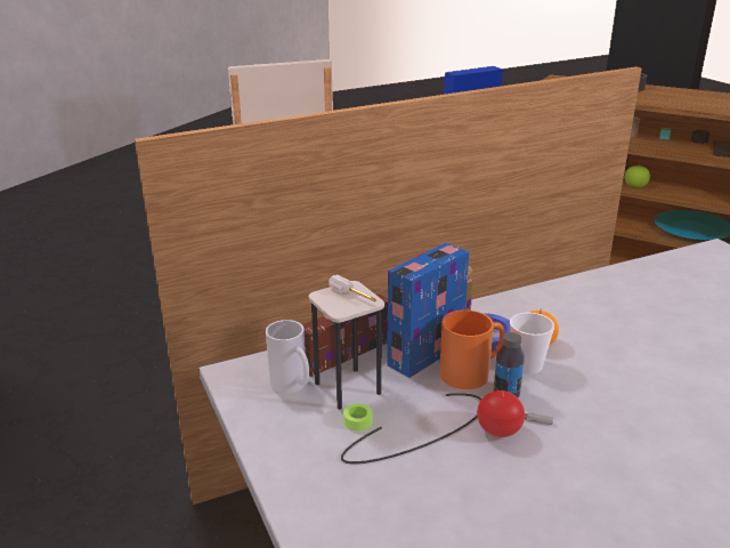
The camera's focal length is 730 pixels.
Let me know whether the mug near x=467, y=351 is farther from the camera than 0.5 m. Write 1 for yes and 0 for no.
1
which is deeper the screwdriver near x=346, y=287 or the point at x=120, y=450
Looks like the point at x=120, y=450.
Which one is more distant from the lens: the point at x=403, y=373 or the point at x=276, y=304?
The point at x=276, y=304, I'd say.
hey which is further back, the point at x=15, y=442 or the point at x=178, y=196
The point at x=15, y=442 lies farther out.
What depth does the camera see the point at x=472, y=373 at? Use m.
About 1.31 m from the camera.
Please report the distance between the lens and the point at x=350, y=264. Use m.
Close to 1.86 m.
